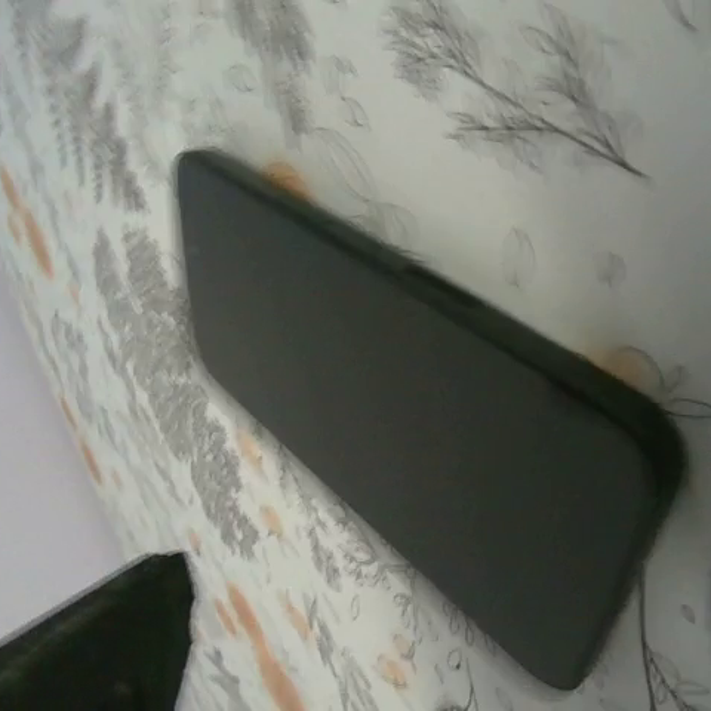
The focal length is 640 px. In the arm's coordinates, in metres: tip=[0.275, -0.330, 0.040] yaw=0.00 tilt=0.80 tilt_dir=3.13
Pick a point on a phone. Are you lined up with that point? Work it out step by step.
Phone: at (489, 451)
Going straight down, the gripper lands at: (560, 507)
Error right in the picture ≈ -0.016 m
Error up in the picture ≈ 0.004 m
Picture right, in the arm's axes = (cos(yaw), sin(yaw)) = (cos(0.00), sin(0.00)) = (1.000, 0.000)
Picture up, in the arm's axes = (-sin(yaw), cos(yaw)) = (0.000, 1.000)
Move = error right * picture right + error up * picture up = -0.016 * (1.000, 0.000) + 0.004 * (0.000, 1.000) = (-0.016, 0.004) m
New position = tip + move = (0.275, -0.330) + (-0.016, 0.004) = (0.259, -0.326) m
Length of the move = sqrt((-0.016)^2 + 0.004^2) = 0.016 m
Lined up (within 0.02 m)? 0.016 < 0.02, so yes
